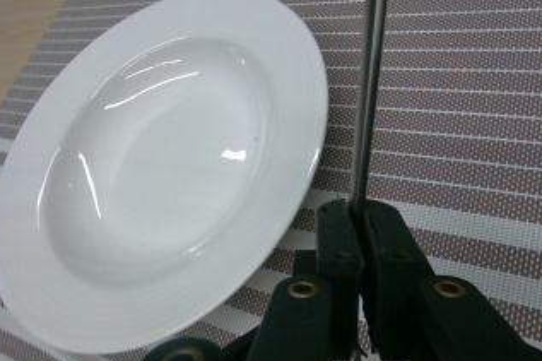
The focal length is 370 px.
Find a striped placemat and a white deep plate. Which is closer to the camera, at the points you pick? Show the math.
Striped placemat: at (513, 129), depth ≈ 16.9 cm
White deep plate: at (156, 161), depth ≈ 22.4 cm
Depths: 16.9 < 22.4
Closer: striped placemat
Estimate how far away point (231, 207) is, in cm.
19.1
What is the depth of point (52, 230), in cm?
20.8
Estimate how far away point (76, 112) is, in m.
0.24
